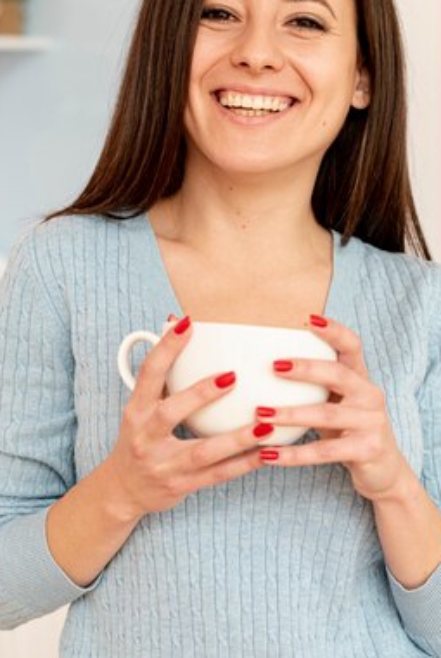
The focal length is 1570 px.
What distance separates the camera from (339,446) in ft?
3.16

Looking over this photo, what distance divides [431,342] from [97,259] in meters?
0.25

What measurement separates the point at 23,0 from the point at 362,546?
241 centimetres

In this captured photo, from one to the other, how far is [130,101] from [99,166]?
62 millimetres

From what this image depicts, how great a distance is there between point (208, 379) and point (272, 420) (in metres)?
0.05

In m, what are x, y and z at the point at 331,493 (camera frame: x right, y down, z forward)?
(0.08, 0.12, 1.11)

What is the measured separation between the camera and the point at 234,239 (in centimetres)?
117

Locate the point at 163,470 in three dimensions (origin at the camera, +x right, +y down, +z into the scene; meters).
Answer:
(-0.04, 0.09, 0.97)

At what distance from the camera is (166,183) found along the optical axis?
3.87 ft

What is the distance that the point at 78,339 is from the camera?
1.12 m

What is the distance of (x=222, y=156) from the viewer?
111 centimetres

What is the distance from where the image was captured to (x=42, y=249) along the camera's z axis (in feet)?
3.76

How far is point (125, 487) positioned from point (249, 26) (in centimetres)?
34

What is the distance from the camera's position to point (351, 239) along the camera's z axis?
1.22 m

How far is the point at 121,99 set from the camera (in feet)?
3.82

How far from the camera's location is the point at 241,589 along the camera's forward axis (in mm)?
1074

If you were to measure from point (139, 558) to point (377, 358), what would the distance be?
22 centimetres

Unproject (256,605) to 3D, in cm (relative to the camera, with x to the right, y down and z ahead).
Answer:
(2, 19, 107)
